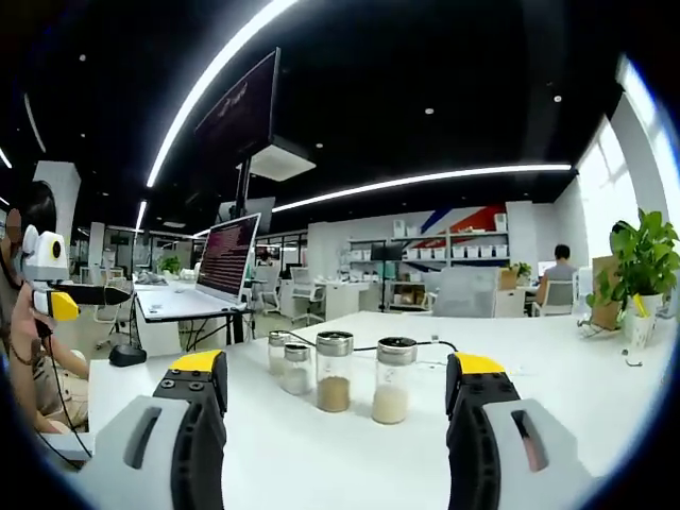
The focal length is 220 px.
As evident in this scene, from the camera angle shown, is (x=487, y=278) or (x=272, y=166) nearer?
(x=487, y=278)

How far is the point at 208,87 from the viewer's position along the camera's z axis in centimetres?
140.3

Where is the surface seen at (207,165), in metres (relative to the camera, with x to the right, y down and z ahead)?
(-0.439, -0.300, 0.618)

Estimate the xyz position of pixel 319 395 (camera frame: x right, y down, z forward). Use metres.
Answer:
(-0.029, 0.216, 0.292)

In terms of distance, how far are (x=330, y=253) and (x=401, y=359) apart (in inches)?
218.55

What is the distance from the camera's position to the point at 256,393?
1.028ft

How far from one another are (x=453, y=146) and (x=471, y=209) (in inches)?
89.70

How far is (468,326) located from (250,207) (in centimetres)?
182.1

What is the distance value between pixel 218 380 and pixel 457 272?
1.60m

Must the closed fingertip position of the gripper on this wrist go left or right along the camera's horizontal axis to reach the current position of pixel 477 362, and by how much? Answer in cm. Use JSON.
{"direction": "right", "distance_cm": 5.6}

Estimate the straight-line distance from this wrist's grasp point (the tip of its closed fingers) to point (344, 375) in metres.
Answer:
0.20

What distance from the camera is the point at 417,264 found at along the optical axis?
518.1cm

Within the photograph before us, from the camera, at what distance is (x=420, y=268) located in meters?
5.10

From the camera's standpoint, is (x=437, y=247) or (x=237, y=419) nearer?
(x=237, y=419)

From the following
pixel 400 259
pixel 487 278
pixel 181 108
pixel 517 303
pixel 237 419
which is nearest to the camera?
pixel 237 419

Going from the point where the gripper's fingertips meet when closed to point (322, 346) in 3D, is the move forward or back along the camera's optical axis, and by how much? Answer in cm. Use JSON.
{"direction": "forward", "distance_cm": 16.4}

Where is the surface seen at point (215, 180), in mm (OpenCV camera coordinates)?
(-378, -228, 587)

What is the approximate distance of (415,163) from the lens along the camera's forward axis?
349.8 cm

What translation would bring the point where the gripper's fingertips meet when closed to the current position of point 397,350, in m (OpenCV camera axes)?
(0.062, 0.064, 0.125)

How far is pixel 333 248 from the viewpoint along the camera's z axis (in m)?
5.80

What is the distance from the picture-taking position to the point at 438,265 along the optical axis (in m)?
4.81

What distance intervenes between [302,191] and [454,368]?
486.6 centimetres

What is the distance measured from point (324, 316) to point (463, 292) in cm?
283.3

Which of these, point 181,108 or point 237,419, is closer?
point 237,419

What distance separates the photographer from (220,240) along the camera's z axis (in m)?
0.67

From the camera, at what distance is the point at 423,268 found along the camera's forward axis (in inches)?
198.73

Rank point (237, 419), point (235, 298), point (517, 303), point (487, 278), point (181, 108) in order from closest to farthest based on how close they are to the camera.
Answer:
point (237, 419)
point (235, 298)
point (487, 278)
point (181, 108)
point (517, 303)
